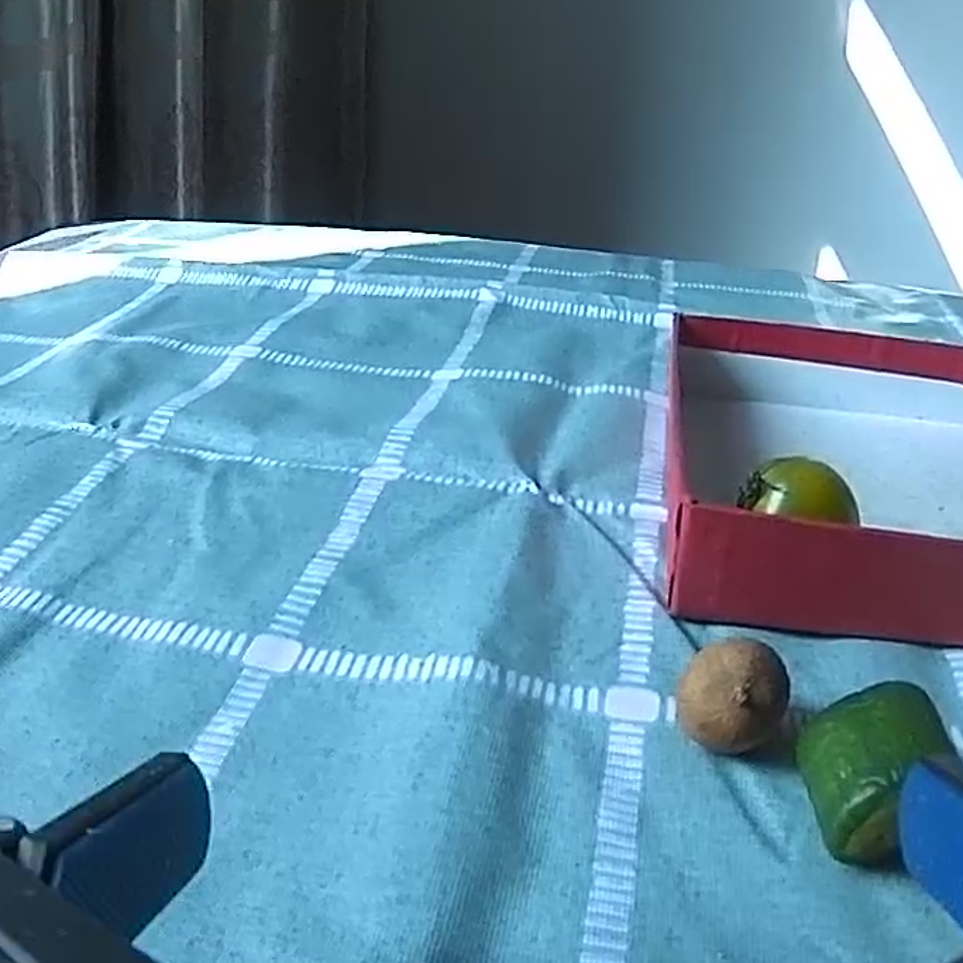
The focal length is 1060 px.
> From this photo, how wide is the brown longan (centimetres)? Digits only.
2.5
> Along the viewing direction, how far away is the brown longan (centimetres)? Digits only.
22.0
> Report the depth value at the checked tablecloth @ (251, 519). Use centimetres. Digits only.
31.0
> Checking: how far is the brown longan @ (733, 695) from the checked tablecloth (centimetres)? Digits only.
16.2
